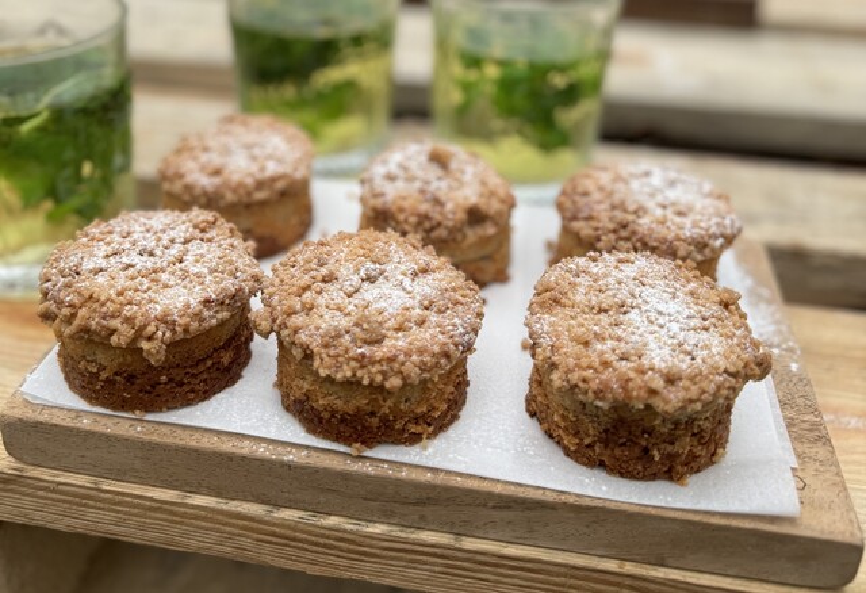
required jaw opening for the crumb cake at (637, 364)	8 cm
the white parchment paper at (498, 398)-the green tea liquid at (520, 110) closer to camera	the white parchment paper
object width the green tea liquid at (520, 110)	8 cm
